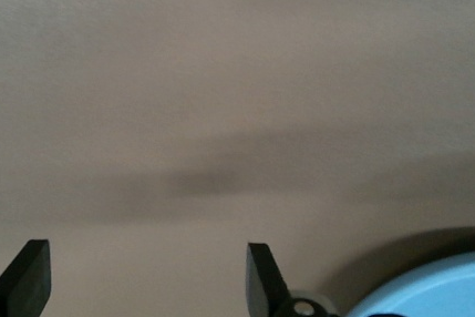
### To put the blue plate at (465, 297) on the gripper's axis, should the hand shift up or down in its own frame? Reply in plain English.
To aim directly at the blue plate at (465, 297), the end effector must shift, in its own frame, down.

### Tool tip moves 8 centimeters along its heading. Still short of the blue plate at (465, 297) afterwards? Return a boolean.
False

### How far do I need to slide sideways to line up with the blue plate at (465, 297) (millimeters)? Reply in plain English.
Measured left/right from the fingertips, the blue plate at (465, 297) sits 157 millimeters right.

